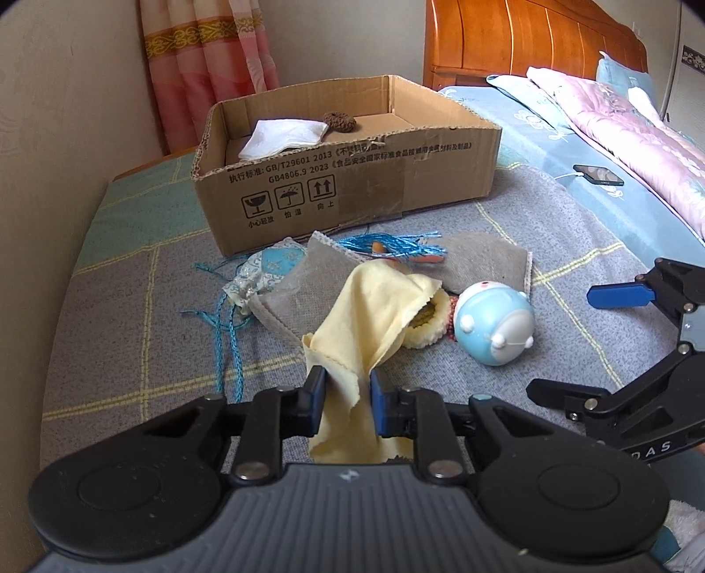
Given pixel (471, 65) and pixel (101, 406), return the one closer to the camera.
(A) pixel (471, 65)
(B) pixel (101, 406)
B
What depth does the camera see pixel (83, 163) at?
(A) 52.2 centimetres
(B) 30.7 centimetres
B
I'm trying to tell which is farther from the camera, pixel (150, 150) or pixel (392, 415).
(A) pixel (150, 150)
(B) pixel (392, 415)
A
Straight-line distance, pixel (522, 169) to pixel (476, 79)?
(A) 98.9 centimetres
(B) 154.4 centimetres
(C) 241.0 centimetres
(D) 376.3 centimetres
A
